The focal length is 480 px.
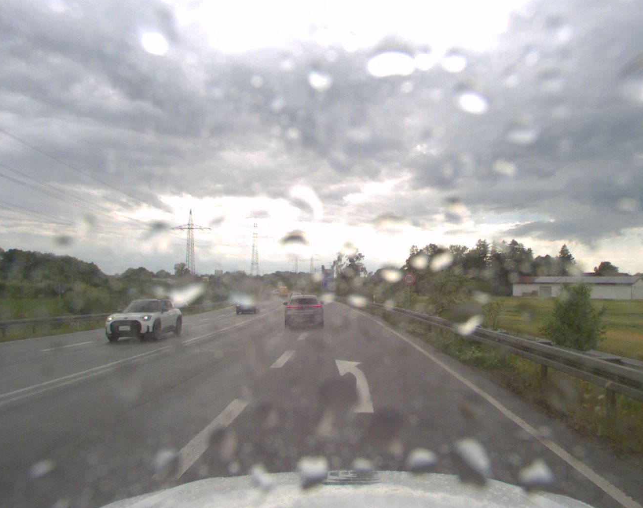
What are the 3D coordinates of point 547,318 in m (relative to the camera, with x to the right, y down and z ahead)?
(10.82, 3.07, 22.27)

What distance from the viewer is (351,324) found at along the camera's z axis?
911 inches

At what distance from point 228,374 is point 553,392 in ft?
18.8

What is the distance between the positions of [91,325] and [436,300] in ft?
94.0

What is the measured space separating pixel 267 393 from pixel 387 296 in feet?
185

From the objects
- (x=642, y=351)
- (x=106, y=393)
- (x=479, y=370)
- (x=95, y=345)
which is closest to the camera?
(x=106, y=393)

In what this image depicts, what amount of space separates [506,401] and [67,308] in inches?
2585

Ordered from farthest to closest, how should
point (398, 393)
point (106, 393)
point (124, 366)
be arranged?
point (124, 366), point (106, 393), point (398, 393)

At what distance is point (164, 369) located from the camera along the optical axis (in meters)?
10.0

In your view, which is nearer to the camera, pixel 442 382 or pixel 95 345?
pixel 442 382

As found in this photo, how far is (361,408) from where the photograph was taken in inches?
243

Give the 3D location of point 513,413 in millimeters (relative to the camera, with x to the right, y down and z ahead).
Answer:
(2356, 1925, 5647)

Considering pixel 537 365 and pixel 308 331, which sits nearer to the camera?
pixel 537 365

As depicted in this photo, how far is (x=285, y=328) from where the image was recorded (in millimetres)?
20114

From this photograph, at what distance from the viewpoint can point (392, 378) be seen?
320 inches

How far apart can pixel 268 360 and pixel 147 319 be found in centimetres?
884

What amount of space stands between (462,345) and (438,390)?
16.9 ft

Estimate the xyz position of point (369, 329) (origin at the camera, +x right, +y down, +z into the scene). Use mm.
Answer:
(1973, 3060, 19188)

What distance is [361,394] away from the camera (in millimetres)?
6860

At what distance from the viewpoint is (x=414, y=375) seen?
829cm

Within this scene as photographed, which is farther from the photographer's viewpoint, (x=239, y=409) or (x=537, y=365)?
(x=537, y=365)

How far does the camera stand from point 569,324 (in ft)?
73.1

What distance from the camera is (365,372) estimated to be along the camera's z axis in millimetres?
8892
